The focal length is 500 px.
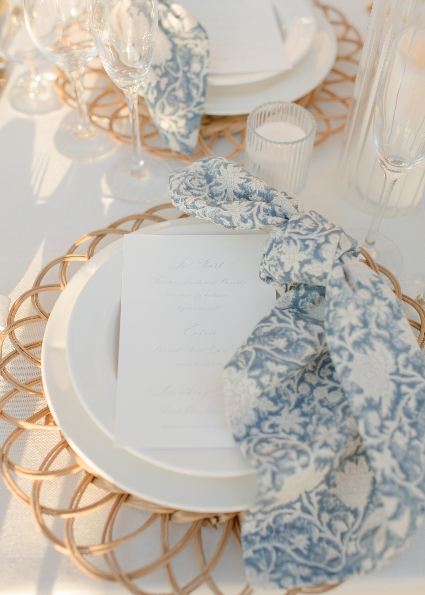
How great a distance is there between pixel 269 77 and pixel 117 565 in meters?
0.70

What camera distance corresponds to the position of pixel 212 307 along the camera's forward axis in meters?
0.52

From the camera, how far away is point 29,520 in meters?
0.46

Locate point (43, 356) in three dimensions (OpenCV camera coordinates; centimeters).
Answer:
(-16, 6, 49)

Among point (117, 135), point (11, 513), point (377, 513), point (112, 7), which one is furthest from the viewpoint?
point (117, 135)

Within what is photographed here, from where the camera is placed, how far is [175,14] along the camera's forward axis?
70 cm

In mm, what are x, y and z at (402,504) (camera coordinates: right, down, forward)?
(141, 153, 367)

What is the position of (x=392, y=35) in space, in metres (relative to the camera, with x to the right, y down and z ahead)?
(0.21, -0.31, 0.58)

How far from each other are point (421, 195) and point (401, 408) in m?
0.40

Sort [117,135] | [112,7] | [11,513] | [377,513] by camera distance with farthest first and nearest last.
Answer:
[117,135] → [112,7] → [11,513] → [377,513]

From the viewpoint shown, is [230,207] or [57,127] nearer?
[230,207]

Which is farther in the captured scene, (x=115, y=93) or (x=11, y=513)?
(x=115, y=93)

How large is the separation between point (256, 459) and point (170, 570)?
0.12 meters

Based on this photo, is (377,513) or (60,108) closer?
(377,513)

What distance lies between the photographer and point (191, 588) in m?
0.40

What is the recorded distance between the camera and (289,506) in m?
0.40

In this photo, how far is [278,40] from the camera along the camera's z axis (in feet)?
2.65

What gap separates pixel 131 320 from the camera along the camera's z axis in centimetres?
50

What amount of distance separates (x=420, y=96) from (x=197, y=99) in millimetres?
316

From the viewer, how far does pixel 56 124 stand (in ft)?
2.74

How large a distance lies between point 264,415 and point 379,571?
0.17 meters

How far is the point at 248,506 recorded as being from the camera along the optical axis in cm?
39

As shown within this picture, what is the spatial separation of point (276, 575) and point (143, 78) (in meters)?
0.57
